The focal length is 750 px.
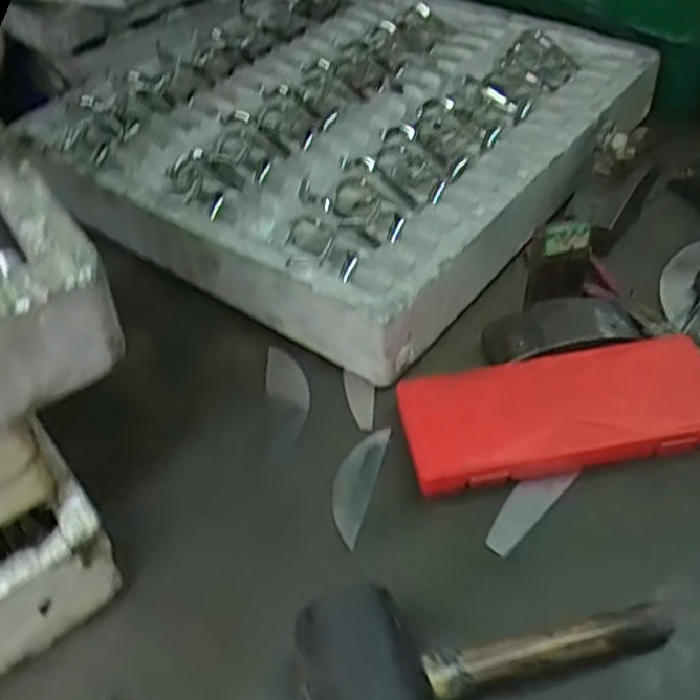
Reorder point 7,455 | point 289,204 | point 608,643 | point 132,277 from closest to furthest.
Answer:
point 7,455, point 608,643, point 289,204, point 132,277

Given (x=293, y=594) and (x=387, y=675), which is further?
(x=293, y=594)

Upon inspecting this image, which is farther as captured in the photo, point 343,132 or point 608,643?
point 343,132

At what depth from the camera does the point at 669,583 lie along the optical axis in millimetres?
530

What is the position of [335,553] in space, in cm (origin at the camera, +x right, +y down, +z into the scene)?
(-1.0, 14.6, 54.5)

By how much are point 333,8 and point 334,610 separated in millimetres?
825

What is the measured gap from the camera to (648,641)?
488mm

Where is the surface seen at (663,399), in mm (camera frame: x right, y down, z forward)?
(253, 40, 610)

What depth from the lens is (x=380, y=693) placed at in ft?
1.385

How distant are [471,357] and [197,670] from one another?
33.9 cm

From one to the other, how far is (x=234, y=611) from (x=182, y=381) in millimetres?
268

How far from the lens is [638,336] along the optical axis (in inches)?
26.48

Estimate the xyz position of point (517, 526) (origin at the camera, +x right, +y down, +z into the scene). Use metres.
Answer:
(0.123, 0.130, 0.559)

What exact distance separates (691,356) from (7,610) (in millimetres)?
553

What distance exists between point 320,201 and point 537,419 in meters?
0.293

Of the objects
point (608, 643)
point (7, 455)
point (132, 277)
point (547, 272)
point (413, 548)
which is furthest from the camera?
point (132, 277)

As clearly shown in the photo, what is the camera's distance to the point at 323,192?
72.8 cm

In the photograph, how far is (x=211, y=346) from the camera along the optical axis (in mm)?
734

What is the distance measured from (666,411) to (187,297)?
459 mm

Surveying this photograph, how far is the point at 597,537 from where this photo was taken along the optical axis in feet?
1.813

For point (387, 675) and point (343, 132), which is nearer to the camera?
point (387, 675)

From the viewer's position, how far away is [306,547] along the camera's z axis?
0.539 m

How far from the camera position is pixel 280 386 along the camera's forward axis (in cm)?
69.4
